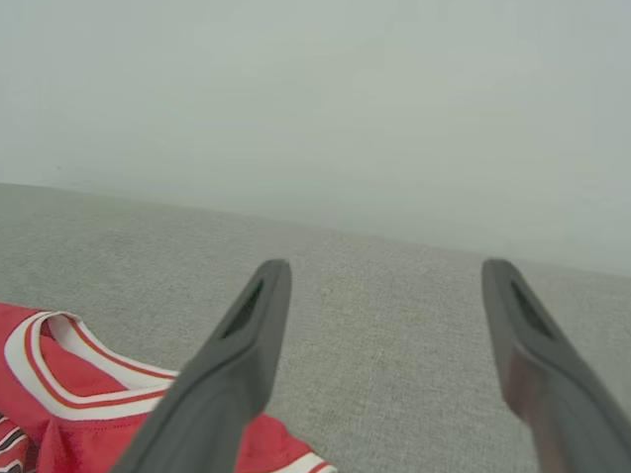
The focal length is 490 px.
Which is the more faraway one, the surface at x=547, y=141 or the surface at x=570, y=454?
the surface at x=547, y=141
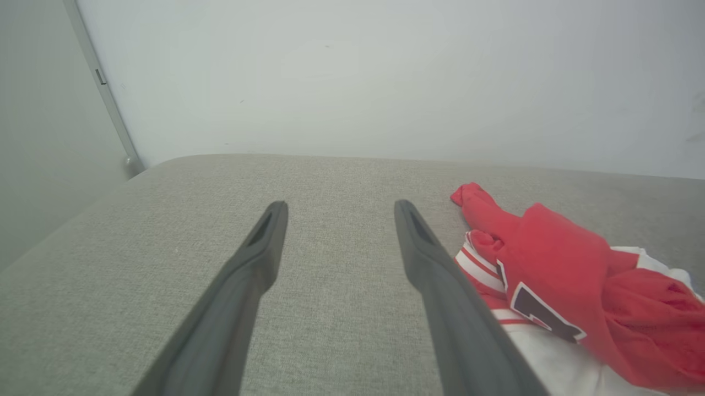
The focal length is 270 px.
Which is the more faraway one, the surface at x=393, y=183 or the surface at x=114, y=47?
the surface at x=114, y=47
